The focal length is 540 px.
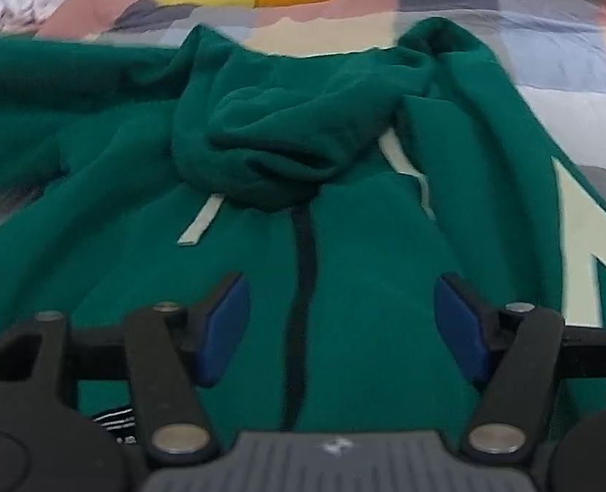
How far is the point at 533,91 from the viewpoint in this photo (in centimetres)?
55.6

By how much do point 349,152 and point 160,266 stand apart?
158 millimetres

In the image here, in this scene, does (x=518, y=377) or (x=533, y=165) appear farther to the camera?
(x=533, y=165)

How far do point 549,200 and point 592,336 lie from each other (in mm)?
242

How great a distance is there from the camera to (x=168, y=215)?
1.310 ft

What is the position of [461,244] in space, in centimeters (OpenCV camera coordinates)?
(8.9, 0.0, 29.6)

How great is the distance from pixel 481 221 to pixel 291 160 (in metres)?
0.15

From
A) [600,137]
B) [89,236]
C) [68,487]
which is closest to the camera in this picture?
[68,487]

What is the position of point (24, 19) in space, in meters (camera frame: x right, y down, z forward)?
(-0.725, -0.543, 1.157)

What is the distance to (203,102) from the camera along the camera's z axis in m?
0.51

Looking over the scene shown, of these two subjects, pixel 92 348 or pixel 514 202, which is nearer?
pixel 92 348

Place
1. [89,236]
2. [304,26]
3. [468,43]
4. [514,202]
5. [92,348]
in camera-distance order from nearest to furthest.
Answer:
[92,348]
[514,202]
[89,236]
[468,43]
[304,26]

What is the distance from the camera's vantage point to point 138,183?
0.42m

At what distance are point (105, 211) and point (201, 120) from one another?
5.24 inches

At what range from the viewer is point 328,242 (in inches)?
13.06

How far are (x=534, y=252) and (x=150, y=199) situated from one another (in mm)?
290

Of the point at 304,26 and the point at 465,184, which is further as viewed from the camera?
the point at 304,26

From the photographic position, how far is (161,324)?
0.09m

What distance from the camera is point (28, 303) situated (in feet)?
1.08

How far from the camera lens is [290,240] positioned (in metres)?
0.35

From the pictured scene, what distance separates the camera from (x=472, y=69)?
45.8cm

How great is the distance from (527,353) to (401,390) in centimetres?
15.9

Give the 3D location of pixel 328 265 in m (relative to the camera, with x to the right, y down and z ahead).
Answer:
(0.015, 0.011, 0.312)
